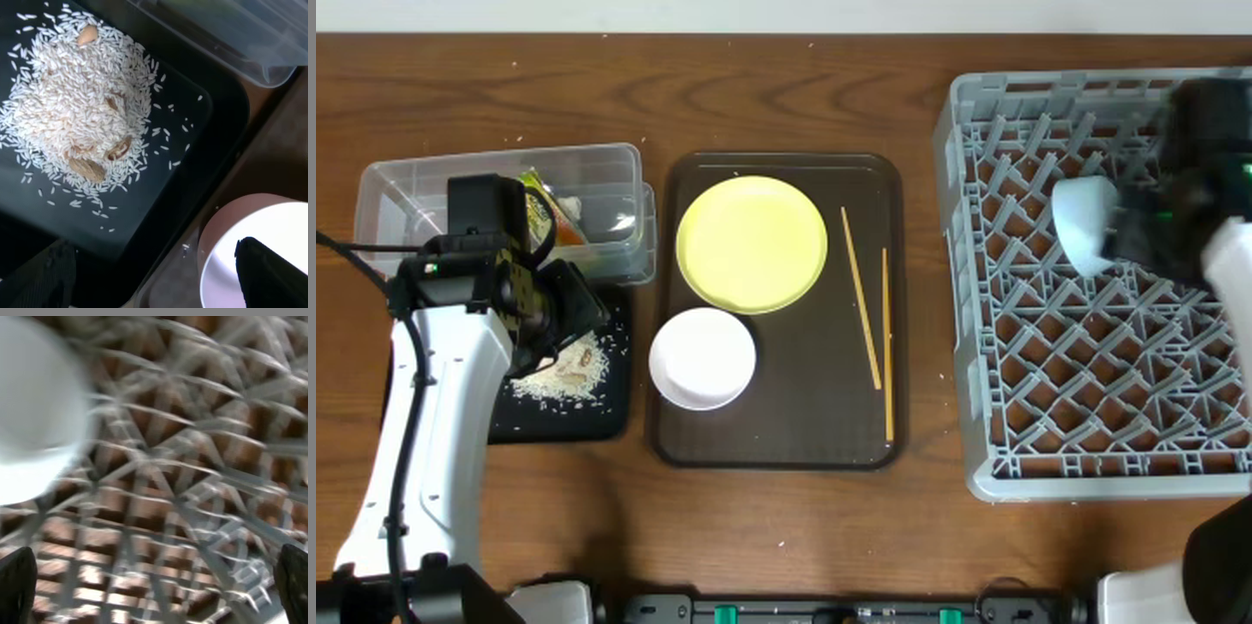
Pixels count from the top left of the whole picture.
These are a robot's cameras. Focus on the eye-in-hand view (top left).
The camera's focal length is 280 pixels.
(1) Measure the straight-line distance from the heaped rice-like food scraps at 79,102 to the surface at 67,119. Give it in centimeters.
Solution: Somewhere around 1.5 centimeters.
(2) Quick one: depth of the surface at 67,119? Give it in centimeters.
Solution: Its depth is about 19.2 centimeters.
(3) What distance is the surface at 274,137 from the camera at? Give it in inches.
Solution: Estimated at 8.8 inches.
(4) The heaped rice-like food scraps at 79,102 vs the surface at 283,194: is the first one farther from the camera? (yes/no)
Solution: no
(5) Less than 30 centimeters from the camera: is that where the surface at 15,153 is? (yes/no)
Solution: yes
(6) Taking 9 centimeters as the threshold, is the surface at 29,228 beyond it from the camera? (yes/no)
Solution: yes
